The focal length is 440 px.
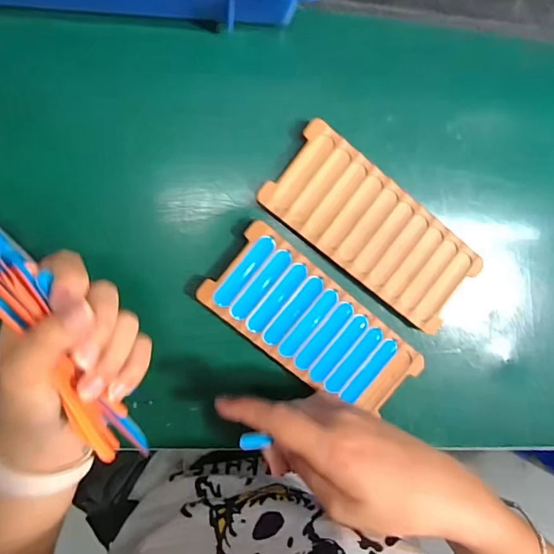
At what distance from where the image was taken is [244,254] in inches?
12.67

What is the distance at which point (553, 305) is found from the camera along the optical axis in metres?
0.513

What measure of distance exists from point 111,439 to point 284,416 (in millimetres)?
99

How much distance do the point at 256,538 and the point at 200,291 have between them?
0.166 metres

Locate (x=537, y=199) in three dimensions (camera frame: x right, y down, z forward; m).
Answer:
(0.289, -0.086, 0.483)

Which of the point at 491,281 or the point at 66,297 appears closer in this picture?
the point at 66,297

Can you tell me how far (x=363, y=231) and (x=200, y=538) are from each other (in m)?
0.244

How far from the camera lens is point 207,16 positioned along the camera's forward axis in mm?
299

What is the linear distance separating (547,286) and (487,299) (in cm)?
6.8

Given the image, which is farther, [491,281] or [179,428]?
[491,281]

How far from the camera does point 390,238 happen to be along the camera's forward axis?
1.099 feet

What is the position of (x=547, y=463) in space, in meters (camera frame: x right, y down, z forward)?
(0.482, 0.332, 0.777)

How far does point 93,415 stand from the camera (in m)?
0.232

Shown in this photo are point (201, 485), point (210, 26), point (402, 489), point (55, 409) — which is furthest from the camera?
point (201, 485)

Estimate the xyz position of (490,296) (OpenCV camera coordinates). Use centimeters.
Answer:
(27.3, 2.6, 55.8)

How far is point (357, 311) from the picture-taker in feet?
1.109

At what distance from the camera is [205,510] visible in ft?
0.992

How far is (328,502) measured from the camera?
0.846 ft

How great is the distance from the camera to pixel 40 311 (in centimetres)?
21.1

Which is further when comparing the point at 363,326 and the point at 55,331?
the point at 363,326

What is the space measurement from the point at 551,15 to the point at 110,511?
609 millimetres

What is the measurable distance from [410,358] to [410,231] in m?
0.102

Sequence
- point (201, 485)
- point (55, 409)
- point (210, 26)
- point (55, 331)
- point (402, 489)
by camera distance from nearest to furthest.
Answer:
point (55, 331), point (55, 409), point (402, 489), point (210, 26), point (201, 485)
